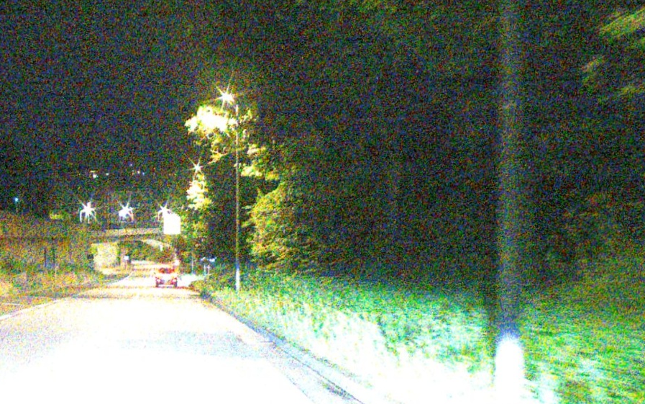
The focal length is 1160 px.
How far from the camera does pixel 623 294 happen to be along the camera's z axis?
1261cm

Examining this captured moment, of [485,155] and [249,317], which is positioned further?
[249,317]

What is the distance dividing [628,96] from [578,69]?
289cm

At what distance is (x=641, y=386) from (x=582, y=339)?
6.68ft

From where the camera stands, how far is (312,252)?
3812 centimetres

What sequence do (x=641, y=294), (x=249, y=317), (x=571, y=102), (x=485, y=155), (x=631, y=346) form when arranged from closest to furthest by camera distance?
(x=631, y=346)
(x=641, y=294)
(x=571, y=102)
(x=485, y=155)
(x=249, y=317)

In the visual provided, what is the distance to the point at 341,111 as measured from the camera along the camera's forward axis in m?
29.9

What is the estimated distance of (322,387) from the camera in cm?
1552

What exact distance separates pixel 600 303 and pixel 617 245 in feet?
5.27

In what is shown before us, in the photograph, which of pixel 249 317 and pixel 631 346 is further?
pixel 249 317

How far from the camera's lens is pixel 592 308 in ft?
43.3

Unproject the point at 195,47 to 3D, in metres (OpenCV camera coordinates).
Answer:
(-3.62, -4.19, 33.21)

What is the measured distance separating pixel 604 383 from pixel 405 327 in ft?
28.3

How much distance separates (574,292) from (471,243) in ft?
24.0

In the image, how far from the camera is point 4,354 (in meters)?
19.7

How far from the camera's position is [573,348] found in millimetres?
12705

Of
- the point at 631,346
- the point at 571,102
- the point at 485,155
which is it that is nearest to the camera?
the point at 631,346

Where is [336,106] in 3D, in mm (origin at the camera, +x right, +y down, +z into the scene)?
(300, -2191, 28650)

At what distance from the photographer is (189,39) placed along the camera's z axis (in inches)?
1296

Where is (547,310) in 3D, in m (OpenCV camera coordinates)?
(2.76, 1.28, 14.68)

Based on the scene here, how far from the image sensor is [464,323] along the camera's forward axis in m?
17.6

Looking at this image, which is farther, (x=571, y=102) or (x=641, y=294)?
(x=571, y=102)

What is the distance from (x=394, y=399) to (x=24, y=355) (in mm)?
9589
